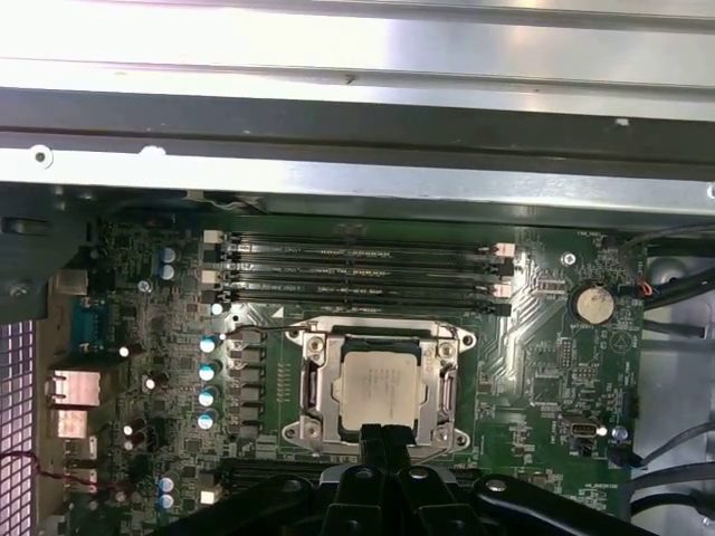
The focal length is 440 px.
the spot at pixel <297, 290> depth value (cm) ... 24.2
range to the spot at pixel <678, 49> (cm) ... 25.6
the spot at pixel <339, 233> / the spot at pixel <418, 384> distance (cm) ... 9.2
camera range to the spot at pixel <339, 233> (cm) ... 24.0
the spot at pixel <459, 131> or the spot at pixel <699, 428> farther away ... spot at pixel <699, 428>
distance camera to the spot at pixel <418, 384> (cm) ... 23.7
